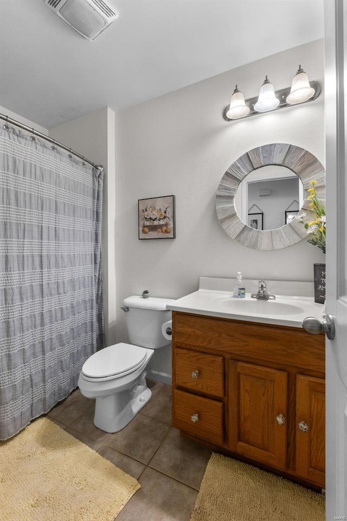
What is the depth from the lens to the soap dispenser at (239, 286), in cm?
154.4
